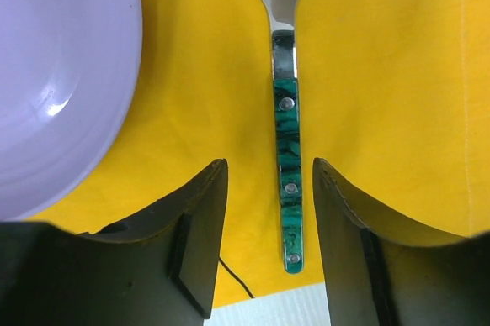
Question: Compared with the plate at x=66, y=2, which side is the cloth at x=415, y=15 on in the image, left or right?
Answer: right

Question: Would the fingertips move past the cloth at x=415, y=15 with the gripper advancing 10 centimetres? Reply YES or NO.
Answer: YES

